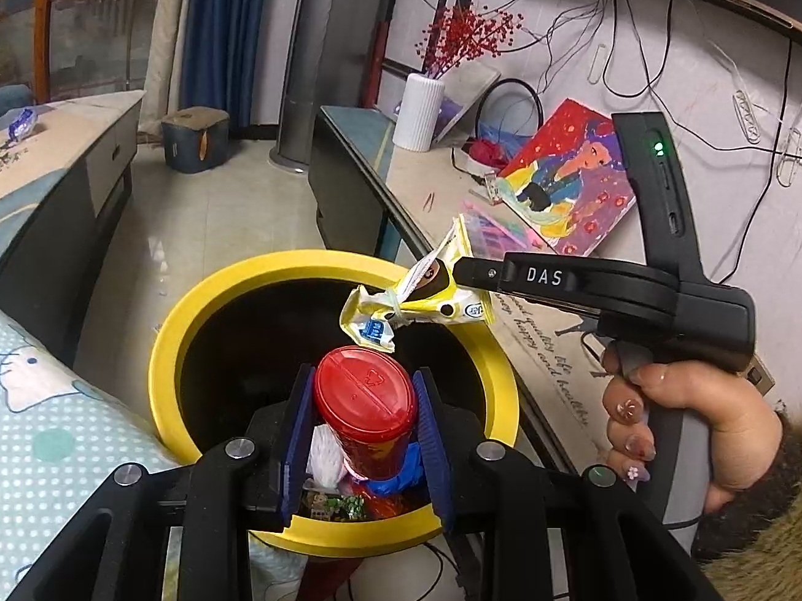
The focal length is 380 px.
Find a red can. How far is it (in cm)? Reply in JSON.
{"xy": [363, 392], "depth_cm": 10.5}
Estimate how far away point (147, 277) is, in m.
0.982
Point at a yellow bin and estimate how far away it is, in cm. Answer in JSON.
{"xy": [230, 351], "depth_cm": 31.8}
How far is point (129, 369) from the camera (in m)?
0.739
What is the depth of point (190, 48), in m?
1.403
